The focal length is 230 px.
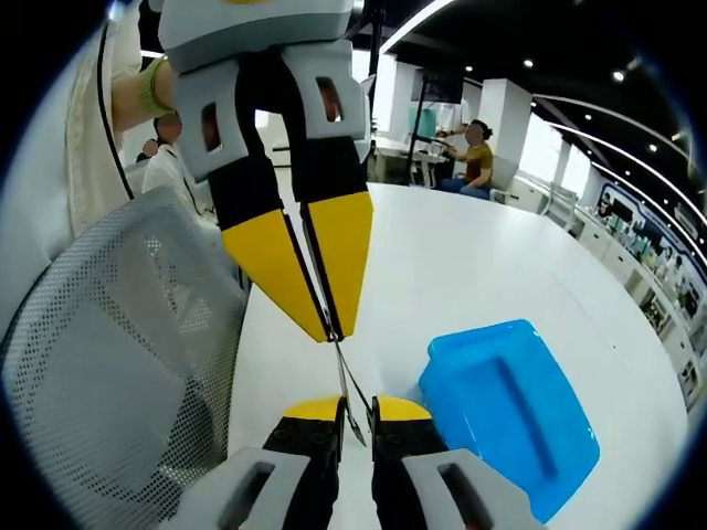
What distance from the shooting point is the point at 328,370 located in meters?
0.190

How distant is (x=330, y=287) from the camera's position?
0.237ft

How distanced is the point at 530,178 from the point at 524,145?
104.3cm

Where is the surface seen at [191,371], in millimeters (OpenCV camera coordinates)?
(-139, 76, 150)

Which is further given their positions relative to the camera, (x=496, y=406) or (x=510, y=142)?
(x=510, y=142)

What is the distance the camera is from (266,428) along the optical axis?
140mm

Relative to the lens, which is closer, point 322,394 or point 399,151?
point 322,394

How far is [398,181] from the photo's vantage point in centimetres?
240.7

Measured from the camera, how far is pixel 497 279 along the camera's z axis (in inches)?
13.00

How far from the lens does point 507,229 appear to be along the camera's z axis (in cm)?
53.8

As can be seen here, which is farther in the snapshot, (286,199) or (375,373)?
(286,199)

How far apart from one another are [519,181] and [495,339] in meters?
3.384

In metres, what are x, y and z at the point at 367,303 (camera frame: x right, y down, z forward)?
(0.012, 0.024, 0.261)

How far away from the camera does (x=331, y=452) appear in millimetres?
57

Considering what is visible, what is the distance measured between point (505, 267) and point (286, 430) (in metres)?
0.427

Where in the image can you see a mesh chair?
(123, 366)

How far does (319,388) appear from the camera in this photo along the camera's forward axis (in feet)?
0.576

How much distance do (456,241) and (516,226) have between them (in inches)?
13.45
